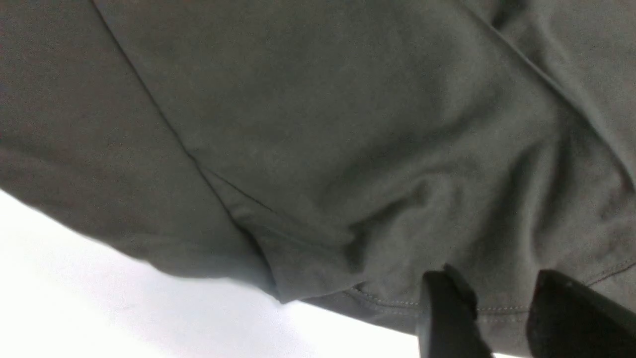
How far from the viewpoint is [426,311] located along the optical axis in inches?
3.74

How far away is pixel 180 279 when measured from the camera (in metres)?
0.265

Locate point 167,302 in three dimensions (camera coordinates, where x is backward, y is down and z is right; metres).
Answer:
(-0.263, 0.067, -0.093)

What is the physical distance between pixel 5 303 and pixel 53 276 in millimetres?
32

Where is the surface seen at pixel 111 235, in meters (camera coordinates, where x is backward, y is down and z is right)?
(-0.264, 0.028, -0.126)

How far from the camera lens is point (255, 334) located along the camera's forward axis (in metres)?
0.263

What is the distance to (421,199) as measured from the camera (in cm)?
26.9

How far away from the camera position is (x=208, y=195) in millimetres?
266

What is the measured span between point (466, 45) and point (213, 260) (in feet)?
0.654

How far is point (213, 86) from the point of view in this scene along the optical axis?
0.885ft

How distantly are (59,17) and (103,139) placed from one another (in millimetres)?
79

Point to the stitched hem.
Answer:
(502, 311)

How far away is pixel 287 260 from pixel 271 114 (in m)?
0.087

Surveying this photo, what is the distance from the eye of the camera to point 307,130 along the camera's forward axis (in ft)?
0.884

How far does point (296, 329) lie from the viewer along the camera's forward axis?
0.866 ft
